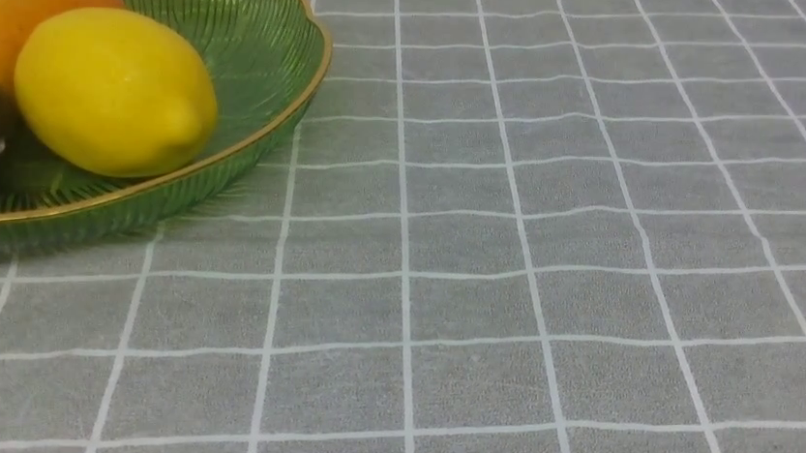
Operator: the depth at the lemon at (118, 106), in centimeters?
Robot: It's about 33 centimeters away.
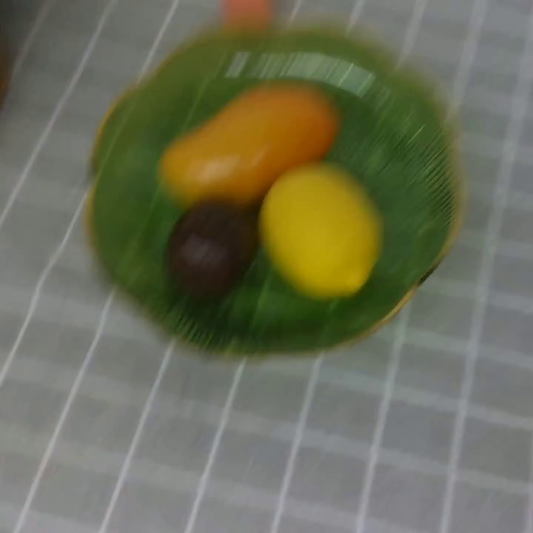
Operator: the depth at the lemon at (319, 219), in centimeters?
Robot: It's about 40 centimeters away.
